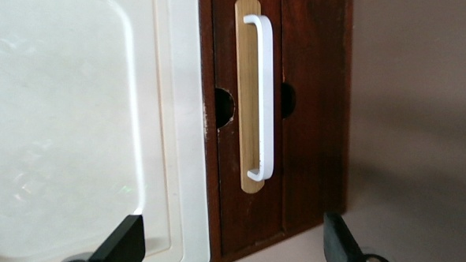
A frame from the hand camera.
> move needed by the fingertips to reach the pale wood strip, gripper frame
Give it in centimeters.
right: 0.8 cm; up: 3.7 cm; forward: 16.1 cm
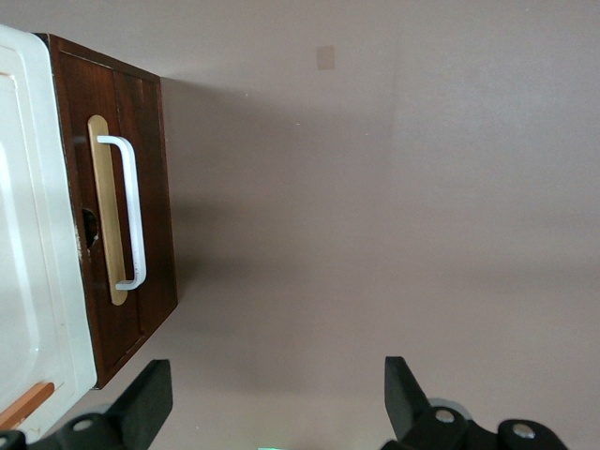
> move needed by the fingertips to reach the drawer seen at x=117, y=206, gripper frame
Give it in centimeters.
left: 19.1 cm; up: 3.8 cm; forward: 24.6 cm
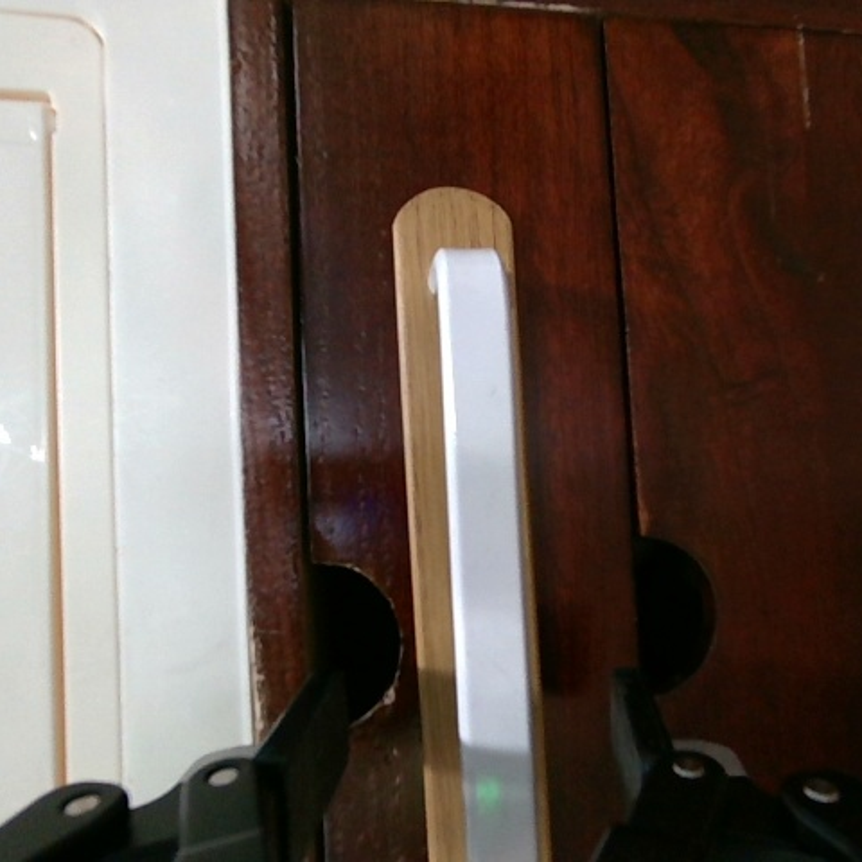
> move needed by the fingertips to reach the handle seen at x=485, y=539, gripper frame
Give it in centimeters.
right: 0.5 cm; up: 3.6 cm; back: 1.8 cm
